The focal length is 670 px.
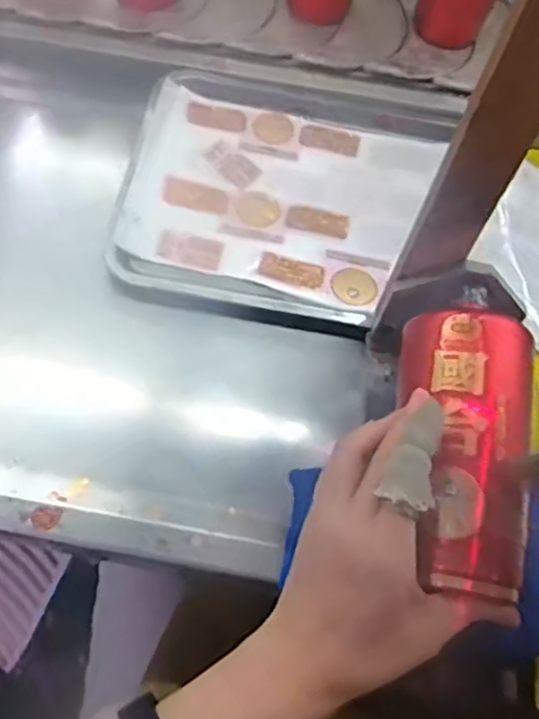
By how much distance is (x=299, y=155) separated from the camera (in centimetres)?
66.1

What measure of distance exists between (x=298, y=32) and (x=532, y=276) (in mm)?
363

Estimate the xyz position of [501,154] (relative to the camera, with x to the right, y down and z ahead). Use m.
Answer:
(0.134, -0.119, 0.383)

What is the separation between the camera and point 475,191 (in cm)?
41.0

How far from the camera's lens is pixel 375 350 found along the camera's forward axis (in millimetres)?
573

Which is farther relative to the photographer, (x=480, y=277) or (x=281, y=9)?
(x=281, y=9)

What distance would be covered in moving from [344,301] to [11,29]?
47.2 centimetres

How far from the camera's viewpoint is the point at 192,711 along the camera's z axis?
1.222ft

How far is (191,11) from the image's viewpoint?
2.360ft

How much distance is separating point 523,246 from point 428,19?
294mm

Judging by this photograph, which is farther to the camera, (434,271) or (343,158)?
(343,158)

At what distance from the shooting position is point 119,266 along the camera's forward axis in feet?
1.87

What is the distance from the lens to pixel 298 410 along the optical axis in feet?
1.87

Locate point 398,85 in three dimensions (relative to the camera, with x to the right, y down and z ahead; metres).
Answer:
(0.136, -0.290, 0.686)

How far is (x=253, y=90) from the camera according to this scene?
26.55 inches

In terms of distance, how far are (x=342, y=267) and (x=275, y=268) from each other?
62mm

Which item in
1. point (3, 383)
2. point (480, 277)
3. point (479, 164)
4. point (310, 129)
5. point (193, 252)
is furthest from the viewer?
point (310, 129)

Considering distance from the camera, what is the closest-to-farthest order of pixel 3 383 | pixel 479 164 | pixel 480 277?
1. pixel 479 164
2. pixel 480 277
3. pixel 3 383

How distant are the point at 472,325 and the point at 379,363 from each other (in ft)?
0.50

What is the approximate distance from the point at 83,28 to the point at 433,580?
64.6 cm

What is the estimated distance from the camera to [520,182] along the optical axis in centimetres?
66.9

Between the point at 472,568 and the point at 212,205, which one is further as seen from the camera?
the point at 212,205

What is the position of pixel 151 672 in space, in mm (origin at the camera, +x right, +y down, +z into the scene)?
(-95, 246, 572)
